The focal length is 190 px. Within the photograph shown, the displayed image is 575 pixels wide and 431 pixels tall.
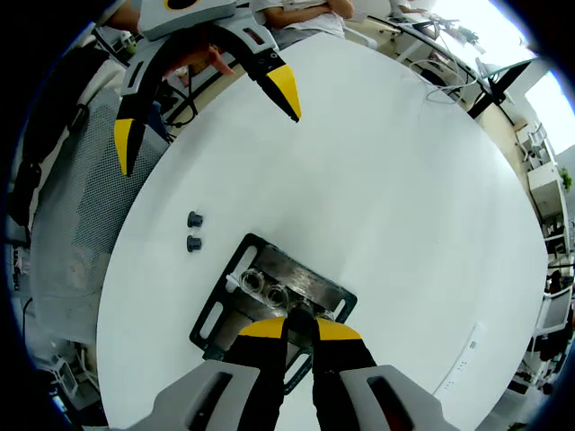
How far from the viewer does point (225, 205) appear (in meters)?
0.202

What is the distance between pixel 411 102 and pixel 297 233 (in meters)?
0.320

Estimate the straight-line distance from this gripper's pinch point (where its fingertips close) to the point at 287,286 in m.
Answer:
0.028

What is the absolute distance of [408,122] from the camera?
235 mm

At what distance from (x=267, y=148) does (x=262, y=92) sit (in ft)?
0.367

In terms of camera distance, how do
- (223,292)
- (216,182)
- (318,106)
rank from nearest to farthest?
1. (223,292)
2. (216,182)
3. (318,106)

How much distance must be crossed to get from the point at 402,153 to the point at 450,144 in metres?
0.138

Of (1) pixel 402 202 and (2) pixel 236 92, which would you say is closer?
(1) pixel 402 202

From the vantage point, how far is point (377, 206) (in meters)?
0.207

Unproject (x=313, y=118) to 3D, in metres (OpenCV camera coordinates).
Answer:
(0.023, -0.148, 0.226)

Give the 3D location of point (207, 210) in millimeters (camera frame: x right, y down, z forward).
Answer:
(-101, -20, 200)

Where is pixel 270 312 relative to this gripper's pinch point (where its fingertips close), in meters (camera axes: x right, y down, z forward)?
(-0.024, 0.007, 0.018)

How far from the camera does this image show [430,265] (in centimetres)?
19.6

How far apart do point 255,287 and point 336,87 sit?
30.7 cm

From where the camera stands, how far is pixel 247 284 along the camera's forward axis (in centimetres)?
14.5

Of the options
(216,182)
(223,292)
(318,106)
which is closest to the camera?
(223,292)

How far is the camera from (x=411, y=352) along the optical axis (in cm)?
17.5

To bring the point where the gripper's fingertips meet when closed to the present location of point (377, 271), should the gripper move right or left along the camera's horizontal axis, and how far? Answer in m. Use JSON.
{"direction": "right", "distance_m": 0.086}

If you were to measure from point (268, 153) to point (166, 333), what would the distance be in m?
0.261

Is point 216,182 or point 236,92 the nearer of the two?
point 216,182

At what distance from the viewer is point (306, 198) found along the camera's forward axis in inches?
8.09

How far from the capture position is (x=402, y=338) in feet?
0.588

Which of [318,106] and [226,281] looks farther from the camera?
[318,106]

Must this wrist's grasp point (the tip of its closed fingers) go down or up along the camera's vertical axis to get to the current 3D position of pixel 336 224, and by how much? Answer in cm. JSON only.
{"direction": "up", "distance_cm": 6.6}

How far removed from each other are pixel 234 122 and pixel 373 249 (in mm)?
240

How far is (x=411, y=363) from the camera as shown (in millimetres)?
172

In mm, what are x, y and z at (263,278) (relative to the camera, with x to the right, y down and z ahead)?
(-25, 40, 145)
